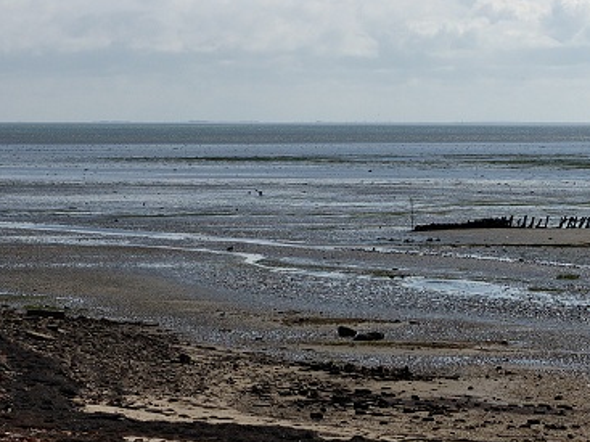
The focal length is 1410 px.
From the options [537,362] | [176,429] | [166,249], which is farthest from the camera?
[166,249]

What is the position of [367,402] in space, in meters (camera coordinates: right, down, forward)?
(1.34, 3.37, 26.20)

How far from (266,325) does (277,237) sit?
89.8 feet

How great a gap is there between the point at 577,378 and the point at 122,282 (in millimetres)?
20497

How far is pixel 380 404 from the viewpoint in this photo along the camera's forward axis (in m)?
26.1

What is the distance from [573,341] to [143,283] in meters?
16.4

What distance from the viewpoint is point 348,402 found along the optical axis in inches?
1029

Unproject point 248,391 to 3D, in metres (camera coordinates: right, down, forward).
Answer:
(-0.90, 3.29, 27.16)

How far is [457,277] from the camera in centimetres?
4806

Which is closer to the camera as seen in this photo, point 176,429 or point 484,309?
point 176,429

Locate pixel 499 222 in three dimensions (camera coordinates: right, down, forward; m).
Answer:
(10.15, 0.11, 71.17)

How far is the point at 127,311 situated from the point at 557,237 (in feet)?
97.3

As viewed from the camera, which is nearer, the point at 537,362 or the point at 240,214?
the point at 537,362

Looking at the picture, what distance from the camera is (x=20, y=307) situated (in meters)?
39.0

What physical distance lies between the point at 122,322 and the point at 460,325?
28.7 feet

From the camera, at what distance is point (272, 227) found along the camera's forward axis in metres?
69.6

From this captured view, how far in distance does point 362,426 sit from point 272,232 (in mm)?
42732

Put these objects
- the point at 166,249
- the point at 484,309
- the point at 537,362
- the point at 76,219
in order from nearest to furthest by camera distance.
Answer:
the point at 537,362, the point at 484,309, the point at 166,249, the point at 76,219

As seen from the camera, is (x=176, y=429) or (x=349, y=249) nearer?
(x=176, y=429)

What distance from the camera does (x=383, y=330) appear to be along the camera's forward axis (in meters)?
35.9

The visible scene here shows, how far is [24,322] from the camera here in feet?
113

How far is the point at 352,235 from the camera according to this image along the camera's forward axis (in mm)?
64960

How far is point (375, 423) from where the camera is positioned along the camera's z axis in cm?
2445
